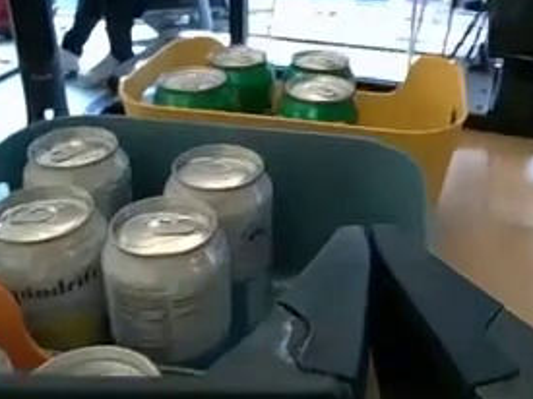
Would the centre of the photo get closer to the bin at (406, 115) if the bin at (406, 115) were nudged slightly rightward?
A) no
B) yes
A
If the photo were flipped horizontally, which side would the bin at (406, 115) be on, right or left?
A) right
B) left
B
